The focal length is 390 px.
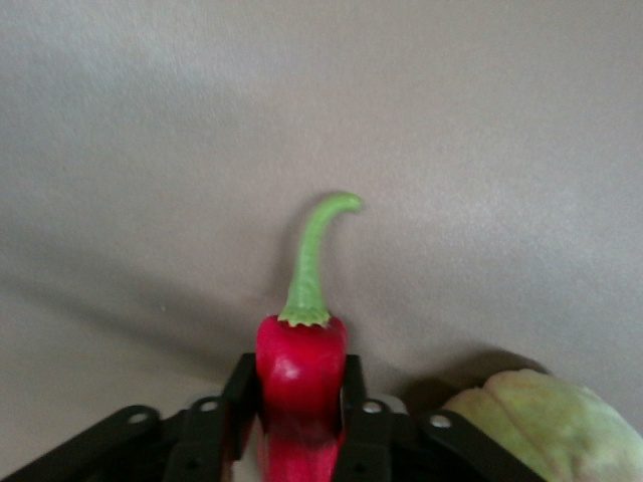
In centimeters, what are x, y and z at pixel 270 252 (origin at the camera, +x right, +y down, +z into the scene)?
(-2.1, 0.3, 15.3)

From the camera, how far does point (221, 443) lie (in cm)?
9.3

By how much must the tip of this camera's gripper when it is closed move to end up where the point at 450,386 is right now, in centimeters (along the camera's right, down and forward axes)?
(6.4, -0.2, 0.0)

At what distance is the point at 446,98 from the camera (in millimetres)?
144

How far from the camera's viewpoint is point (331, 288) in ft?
0.510

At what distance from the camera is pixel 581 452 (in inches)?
4.72

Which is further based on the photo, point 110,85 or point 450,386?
point 450,386

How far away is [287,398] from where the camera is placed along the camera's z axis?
129 millimetres

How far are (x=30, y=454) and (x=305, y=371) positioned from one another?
13.5 cm

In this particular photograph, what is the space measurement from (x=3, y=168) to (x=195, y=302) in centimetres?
8.6

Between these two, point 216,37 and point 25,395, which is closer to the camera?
point 216,37

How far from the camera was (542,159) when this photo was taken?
5.86 inches

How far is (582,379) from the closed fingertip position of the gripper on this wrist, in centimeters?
12.1

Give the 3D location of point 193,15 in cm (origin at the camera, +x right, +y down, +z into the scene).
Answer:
(-4.6, -8.1, 13.6)

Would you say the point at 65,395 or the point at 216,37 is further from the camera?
the point at 65,395

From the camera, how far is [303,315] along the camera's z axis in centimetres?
13.8

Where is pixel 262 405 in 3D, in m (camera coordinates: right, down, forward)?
(-0.022, 0.056, 0.136)

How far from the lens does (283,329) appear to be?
133 millimetres

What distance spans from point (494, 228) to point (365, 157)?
0.192ft

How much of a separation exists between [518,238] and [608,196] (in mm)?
38

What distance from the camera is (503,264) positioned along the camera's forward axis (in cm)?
15.6

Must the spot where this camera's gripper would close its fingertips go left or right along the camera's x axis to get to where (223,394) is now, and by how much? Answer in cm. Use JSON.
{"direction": "left", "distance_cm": 2.3}

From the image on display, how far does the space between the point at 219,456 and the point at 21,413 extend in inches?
5.09

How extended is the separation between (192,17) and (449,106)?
0.322 ft
